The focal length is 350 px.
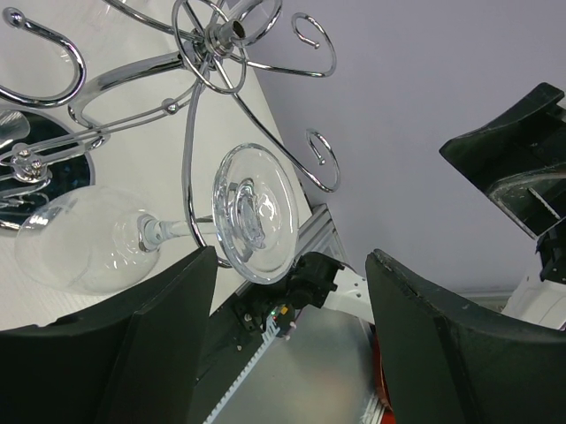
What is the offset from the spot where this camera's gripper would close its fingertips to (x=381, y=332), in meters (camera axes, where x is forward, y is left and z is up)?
(-0.025, -0.033, -0.024)

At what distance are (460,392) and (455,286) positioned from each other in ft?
2.794

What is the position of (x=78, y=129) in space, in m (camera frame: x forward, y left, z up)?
(0.440, 0.269, 0.107)

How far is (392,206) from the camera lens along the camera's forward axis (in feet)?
2.654

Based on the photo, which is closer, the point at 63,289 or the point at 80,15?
the point at 63,289

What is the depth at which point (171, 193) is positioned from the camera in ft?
1.756

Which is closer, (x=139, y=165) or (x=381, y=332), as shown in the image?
(x=381, y=332)

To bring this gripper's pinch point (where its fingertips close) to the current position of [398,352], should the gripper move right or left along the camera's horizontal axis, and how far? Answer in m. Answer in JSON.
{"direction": "right", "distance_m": 0.033}

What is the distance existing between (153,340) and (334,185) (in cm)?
76.7

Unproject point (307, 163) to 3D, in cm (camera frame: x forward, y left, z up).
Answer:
(87.5, -5.0, 12.3)

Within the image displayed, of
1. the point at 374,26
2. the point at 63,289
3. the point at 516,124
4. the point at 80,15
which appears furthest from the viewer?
the point at 374,26

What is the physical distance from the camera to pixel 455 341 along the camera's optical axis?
0.068 meters

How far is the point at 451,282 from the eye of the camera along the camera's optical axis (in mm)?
822

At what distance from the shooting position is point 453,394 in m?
0.069

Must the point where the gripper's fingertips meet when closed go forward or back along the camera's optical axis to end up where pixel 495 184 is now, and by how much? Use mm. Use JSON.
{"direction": "forward", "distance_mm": 92}

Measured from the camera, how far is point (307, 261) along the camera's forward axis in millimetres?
595

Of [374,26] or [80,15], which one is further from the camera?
[374,26]

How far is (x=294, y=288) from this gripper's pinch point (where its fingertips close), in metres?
0.448

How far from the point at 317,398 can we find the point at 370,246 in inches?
14.95

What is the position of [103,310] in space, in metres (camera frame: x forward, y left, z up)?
(0.082, 0.044, -0.023)

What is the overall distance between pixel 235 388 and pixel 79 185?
1.286ft

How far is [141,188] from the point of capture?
496 mm

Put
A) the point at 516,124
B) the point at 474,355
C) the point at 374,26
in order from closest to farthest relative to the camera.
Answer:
the point at 474,355, the point at 516,124, the point at 374,26

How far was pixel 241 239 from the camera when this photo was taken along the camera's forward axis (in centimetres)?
16.2

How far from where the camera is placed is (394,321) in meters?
0.108

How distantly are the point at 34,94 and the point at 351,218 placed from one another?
2.246 feet

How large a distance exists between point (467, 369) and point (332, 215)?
33.60 inches
